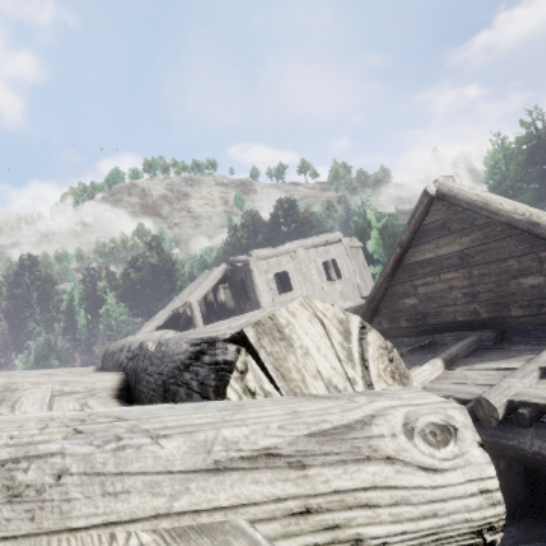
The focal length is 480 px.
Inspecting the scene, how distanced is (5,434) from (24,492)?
0.46ft

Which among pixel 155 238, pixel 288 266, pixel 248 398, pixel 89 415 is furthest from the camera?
pixel 155 238

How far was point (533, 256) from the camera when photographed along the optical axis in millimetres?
8986

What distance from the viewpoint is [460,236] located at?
10190 mm

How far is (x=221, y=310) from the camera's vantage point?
947 inches

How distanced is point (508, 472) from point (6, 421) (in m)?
10.1

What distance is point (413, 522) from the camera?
1.08m

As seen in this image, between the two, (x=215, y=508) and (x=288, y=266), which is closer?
(x=215, y=508)

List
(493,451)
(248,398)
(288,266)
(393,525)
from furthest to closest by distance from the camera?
(288,266), (493,451), (248,398), (393,525)

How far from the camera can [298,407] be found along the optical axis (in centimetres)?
116

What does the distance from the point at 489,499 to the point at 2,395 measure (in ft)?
7.69

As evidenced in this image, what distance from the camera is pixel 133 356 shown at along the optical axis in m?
2.96

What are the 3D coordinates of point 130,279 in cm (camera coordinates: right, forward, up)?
(-1944, 6327, -95)

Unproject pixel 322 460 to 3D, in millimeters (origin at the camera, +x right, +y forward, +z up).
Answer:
(99, 1039, -400)

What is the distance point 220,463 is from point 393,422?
43 cm

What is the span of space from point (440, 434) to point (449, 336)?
9.84 m

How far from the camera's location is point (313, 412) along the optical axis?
3.72 feet

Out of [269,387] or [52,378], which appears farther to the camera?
[52,378]

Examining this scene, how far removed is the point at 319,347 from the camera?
1284mm

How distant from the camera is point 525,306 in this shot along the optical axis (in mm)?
9299

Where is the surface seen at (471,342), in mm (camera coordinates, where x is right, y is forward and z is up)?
(3588, 9727, -1337)

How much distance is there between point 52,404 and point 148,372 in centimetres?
74
